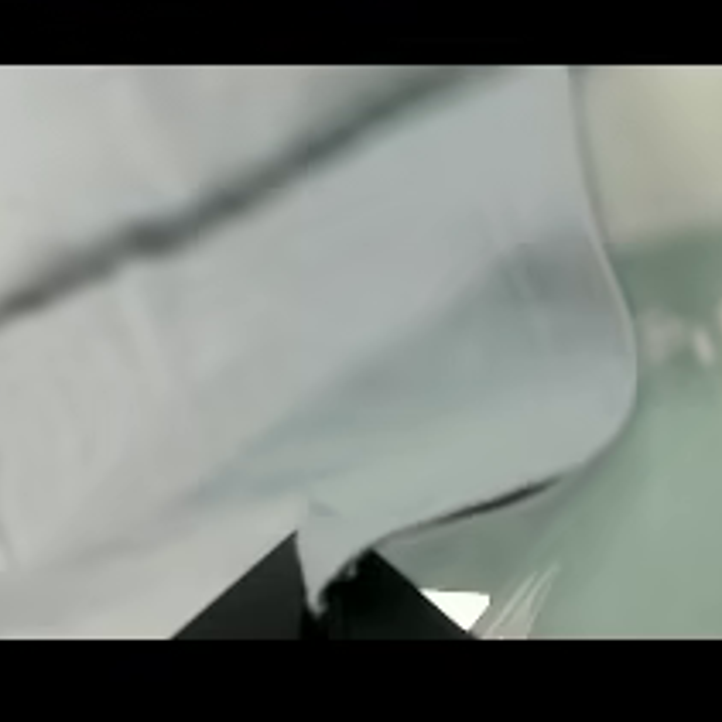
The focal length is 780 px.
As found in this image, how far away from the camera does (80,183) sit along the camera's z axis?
0.276m

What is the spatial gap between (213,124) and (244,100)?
0.59 inches

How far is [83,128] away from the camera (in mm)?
265

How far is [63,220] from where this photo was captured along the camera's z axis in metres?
0.289

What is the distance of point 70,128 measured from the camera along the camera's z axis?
10.57 inches

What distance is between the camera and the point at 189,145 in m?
0.245

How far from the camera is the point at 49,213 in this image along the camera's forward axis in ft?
0.957

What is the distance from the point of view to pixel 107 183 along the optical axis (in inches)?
10.61

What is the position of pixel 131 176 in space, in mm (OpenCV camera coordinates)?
(-77, -62, 263)

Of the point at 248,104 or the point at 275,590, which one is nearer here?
the point at 275,590

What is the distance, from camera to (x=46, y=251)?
0.988 ft

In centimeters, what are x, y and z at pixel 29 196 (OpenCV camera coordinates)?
(-12.6, -6.2, 29.4)

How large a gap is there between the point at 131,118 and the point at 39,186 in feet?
0.197

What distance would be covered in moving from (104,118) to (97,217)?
0.120 feet

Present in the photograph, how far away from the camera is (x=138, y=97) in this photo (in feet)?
0.811

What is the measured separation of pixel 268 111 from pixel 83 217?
0.314 ft

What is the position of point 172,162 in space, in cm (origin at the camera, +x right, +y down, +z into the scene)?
(-6.0, -6.4, 25.1)

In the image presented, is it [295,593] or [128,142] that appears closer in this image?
[295,593]

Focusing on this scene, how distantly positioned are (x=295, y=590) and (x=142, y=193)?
0.537ft
